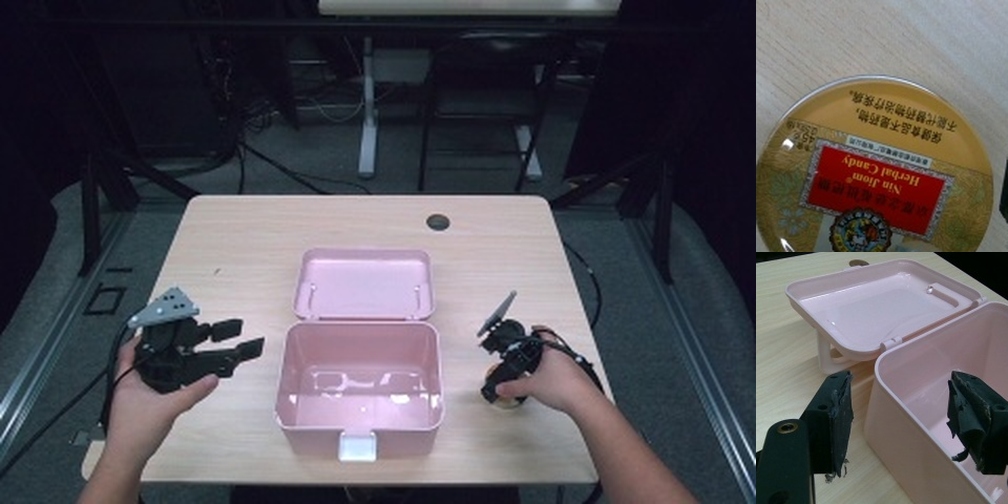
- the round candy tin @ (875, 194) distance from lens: 91 mm.
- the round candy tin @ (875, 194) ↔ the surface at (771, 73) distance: 54 mm.
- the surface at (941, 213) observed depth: 93 mm.
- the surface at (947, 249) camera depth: 95 mm.
